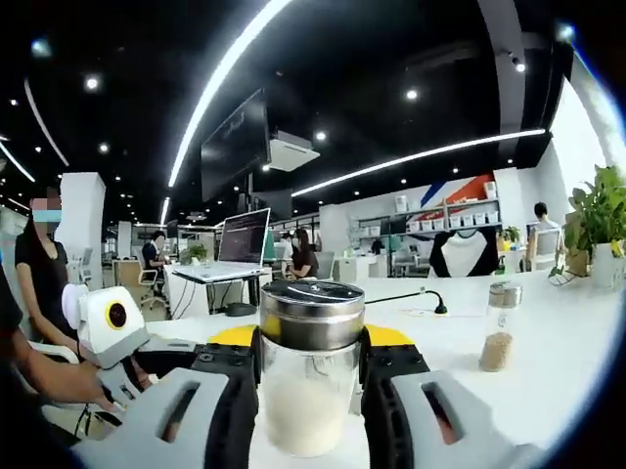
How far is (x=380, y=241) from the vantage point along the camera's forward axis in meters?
5.194

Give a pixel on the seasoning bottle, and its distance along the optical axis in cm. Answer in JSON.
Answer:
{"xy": [310, 366], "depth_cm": 8.1}

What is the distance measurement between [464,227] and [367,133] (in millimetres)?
2899

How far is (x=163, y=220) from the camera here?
228.19 inches

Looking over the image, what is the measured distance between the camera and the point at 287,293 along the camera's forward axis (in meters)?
0.095

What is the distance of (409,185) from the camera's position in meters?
5.178

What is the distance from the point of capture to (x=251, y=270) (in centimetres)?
71.0

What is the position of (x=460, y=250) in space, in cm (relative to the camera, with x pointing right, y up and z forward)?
(85.5, -9.3, 96.0)

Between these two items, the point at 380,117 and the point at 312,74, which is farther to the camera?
the point at 380,117

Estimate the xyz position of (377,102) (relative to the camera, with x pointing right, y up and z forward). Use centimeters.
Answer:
(95.8, 192.7, 244.7)

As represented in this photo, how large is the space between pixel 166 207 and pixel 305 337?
7122 mm

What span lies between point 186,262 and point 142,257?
34.40 inches

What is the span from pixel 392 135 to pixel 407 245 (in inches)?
106.79

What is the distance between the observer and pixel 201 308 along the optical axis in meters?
1.700

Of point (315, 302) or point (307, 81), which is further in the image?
point (307, 81)

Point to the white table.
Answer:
[568,342]

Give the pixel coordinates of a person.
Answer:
(39, 275)

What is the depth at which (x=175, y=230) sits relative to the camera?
142.34 inches

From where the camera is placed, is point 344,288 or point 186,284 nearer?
point 344,288

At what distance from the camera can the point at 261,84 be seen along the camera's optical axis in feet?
6.919

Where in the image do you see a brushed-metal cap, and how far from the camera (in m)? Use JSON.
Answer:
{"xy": [312, 315], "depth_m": 0.083}
